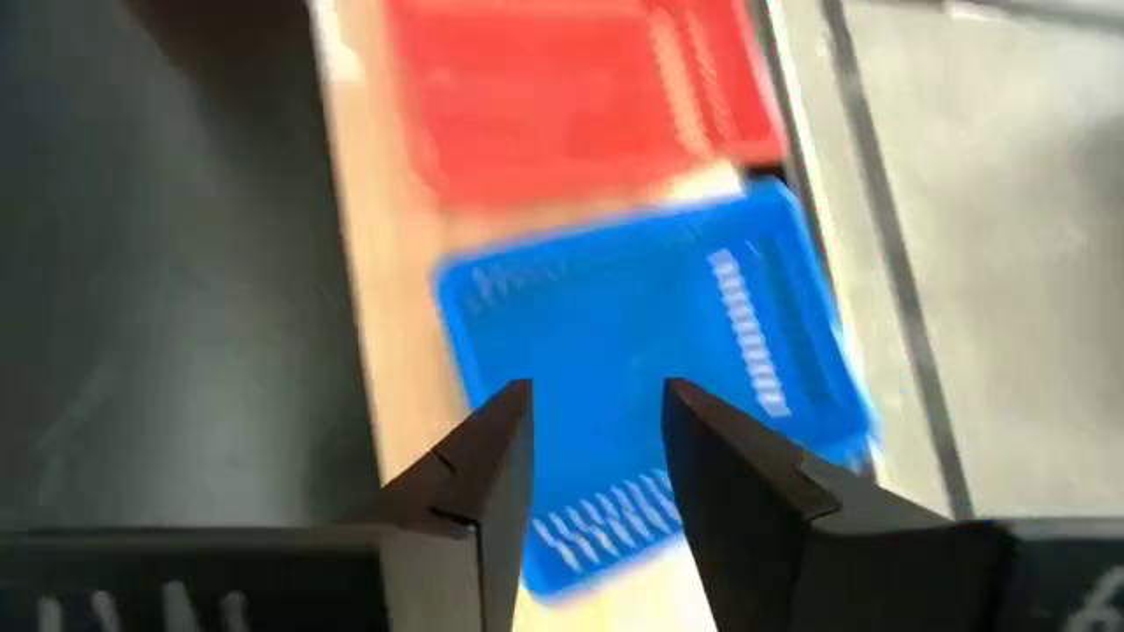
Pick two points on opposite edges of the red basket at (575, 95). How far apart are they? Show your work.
Actual size ≈ 15.5 cm
Opposite edges: (404, 106), (760, 65)
Size in pixels = √((760 - 404)² + (106 - 65)²) = 358 px
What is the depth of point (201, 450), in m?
0.24
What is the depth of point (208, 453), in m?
0.24
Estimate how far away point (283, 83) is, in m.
0.27
